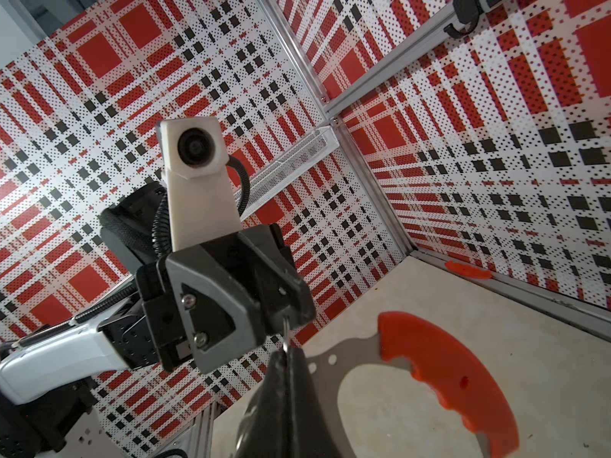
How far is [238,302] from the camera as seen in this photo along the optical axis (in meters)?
0.111

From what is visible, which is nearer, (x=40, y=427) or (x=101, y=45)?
(x=40, y=427)

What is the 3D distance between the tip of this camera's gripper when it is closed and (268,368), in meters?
0.012

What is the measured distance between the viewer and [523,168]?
1.313 feet

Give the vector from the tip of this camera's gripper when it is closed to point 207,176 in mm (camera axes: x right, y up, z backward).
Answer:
(-54, 80, -63)

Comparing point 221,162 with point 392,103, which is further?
point 392,103

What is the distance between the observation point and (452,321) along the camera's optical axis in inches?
21.17

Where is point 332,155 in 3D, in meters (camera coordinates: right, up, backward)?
(0.075, 0.199, -0.750)

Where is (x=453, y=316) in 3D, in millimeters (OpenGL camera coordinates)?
(295, -164, -544)

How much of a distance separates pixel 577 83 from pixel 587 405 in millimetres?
356

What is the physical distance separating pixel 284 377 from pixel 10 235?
2.823ft

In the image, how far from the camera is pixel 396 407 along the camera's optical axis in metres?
0.466

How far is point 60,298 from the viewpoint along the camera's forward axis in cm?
61.8

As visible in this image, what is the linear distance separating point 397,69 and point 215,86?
1.489ft

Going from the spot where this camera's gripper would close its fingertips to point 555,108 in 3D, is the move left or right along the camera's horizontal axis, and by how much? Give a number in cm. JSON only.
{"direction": "right", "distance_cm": 29.8}

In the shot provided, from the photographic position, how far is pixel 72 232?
23.73 inches

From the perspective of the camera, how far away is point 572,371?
380 mm

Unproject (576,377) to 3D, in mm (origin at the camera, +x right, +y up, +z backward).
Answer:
(357, -184, -373)

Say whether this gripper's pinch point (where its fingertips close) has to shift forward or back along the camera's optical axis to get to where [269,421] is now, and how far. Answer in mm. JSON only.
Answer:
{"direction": "back", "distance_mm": 29}

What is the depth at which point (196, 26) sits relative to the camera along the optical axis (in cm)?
60.7

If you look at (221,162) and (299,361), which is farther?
(221,162)

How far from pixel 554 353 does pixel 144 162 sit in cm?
86.6

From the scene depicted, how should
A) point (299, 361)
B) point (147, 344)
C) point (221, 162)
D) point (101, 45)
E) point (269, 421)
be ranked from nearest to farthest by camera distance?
point (269, 421)
point (299, 361)
point (221, 162)
point (147, 344)
point (101, 45)

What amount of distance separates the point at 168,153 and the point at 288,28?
0.662m

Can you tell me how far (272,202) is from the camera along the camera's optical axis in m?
0.727

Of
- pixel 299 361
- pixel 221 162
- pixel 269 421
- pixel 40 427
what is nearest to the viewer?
pixel 269 421

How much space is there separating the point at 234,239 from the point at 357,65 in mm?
503
